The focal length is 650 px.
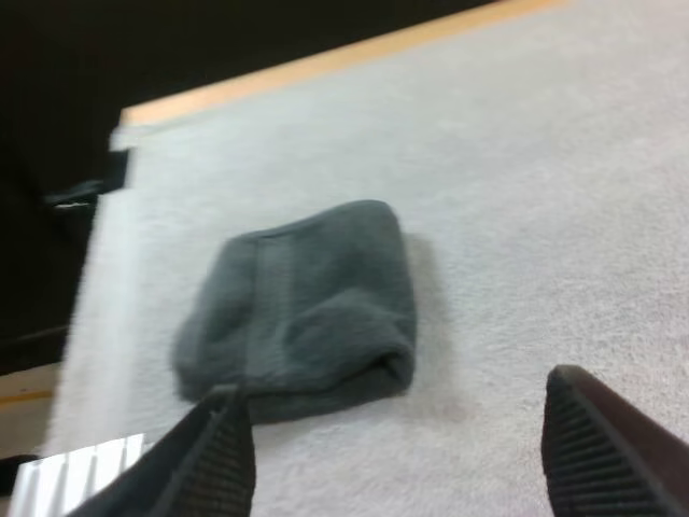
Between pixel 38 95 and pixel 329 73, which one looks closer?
pixel 329 73

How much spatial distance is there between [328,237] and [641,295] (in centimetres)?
20.4

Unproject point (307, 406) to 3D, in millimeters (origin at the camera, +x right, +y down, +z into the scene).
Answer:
(-30, 79, 379)

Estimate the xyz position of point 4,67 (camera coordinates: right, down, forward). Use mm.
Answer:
(-472, -269, 876)

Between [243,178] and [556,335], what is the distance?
30.4 centimetres

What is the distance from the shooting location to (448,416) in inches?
13.98

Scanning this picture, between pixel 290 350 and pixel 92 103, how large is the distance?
0.668 meters

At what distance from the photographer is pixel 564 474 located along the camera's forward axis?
9.6cm

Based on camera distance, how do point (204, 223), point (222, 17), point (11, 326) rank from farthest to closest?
point (11, 326)
point (222, 17)
point (204, 223)

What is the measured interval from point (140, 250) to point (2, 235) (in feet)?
2.242

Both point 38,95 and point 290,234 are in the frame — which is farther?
point 38,95

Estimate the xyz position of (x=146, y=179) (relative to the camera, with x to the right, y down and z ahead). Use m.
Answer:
(-0.192, -0.082, 0.596)

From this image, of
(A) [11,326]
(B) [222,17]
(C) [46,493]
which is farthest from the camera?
(A) [11,326]

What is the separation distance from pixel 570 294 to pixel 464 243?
8.1cm

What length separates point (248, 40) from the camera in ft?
2.670

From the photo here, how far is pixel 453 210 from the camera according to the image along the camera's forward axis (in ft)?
1.539

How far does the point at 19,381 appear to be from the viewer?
1.330 meters

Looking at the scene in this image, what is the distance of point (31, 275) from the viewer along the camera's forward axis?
1.138 m

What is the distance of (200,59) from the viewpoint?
848 mm

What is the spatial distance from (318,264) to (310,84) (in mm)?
263

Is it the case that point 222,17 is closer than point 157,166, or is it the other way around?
point 157,166

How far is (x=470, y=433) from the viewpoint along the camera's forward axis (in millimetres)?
345

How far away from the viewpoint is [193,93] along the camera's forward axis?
691 mm
